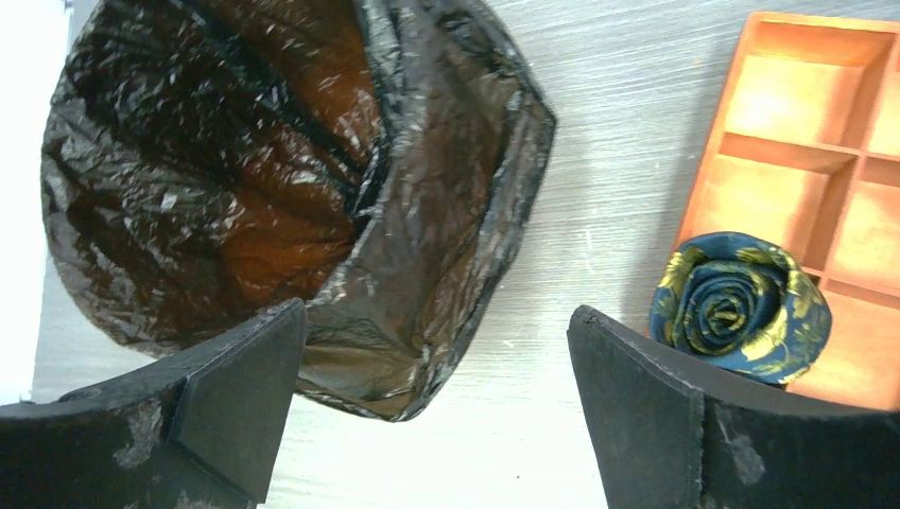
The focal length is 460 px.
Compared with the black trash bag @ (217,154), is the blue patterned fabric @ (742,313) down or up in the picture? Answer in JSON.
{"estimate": "down"}
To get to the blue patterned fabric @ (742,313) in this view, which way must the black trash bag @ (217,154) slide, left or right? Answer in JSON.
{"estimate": "right"}
